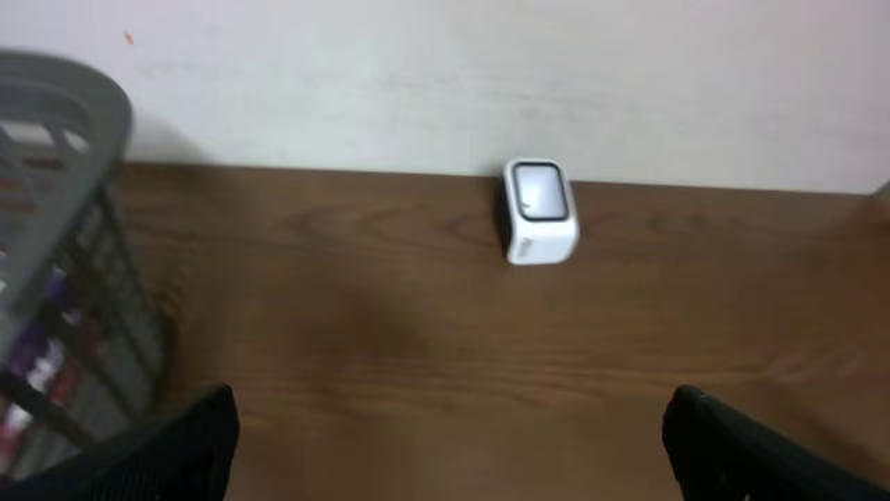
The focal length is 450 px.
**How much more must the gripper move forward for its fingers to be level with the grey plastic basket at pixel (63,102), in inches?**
7.8 in.

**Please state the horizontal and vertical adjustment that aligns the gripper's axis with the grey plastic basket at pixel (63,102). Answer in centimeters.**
Left: 22.3 cm, up: 3.6 cm.

